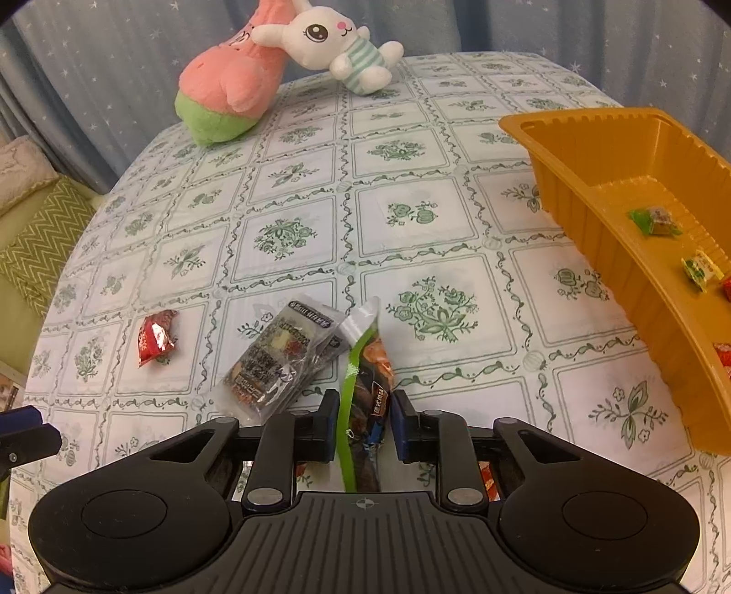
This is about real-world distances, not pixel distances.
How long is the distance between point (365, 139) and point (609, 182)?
0.792 ft

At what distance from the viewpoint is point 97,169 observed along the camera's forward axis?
0.907 metres

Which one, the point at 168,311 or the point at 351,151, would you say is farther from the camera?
the point at 351,151

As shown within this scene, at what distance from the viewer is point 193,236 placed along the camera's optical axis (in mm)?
292

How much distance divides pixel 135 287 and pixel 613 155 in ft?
1.480

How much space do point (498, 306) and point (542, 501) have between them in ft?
0.497

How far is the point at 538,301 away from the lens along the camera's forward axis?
18.6 centimetres

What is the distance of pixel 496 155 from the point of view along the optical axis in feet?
0.874

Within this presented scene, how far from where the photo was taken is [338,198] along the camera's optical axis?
272 mm

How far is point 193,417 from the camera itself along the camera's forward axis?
0.191 m

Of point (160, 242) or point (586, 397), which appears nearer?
point (586, 397)

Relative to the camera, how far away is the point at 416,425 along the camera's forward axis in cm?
9.8

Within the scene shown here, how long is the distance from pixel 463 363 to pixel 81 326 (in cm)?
36.0

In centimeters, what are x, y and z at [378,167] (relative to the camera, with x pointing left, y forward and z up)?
(-1.3, 28.3, 13.2)

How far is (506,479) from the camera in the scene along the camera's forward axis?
71 millimetres

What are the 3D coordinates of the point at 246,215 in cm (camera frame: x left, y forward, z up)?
(10.6, 28.8, 9.1)

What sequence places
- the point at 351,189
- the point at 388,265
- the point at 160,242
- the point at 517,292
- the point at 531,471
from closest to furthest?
the point at 531,471
the point at 517,292
the point at 388,265
the point at 351,189
the point at 160,242

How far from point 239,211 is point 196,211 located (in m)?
0.061

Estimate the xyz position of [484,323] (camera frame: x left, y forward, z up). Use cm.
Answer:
(-6.8, 18.7, -0.4)

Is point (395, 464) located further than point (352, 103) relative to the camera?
No

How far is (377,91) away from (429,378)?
0.403 meters

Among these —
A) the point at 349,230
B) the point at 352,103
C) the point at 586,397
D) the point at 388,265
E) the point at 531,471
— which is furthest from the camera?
the point at 352,103

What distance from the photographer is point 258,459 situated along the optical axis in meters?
0.069
